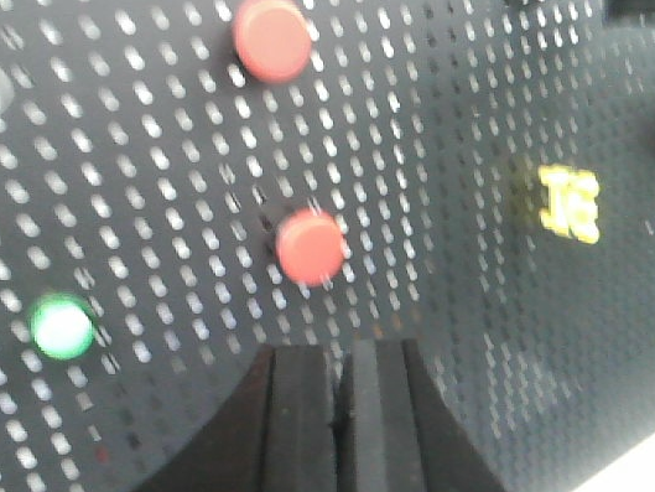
What's nearer the camera in this picture, the point at (451, 377) or the point at (202, 93)?
(A) the point at (451, 377) (B) the point at (202, 93)
Answer: B
What's nearer the camera in this picture, the point at (638, 0) or the point at (547, 212)?
(A) the point at (547, 212) (B) the point at (638, 0)
Answer: B
What's nearer the camera in this picture, the point at (170, 164) or the point at (463, 115)?
(A) the point at (170, 164) (B) the point at (463, 115)
Answer: A
Work out how far the point at (639, 244) is from the camera's viewpoint.
(A) 51.7 cm (B) 175.7 cm (C) 95.4 cm (D) 323.8 cm
Answer: A
